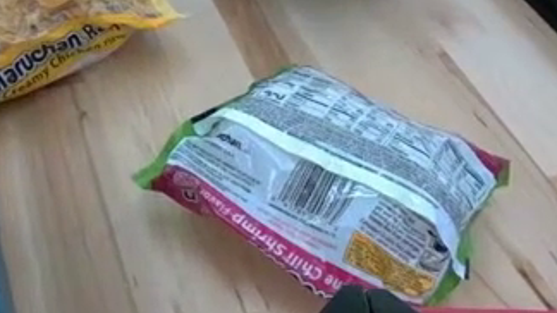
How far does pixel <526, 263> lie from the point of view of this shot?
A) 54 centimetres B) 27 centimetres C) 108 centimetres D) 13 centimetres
B
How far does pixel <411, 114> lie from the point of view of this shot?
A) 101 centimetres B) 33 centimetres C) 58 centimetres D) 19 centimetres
B
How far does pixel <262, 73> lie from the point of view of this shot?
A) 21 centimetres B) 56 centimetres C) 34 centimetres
C
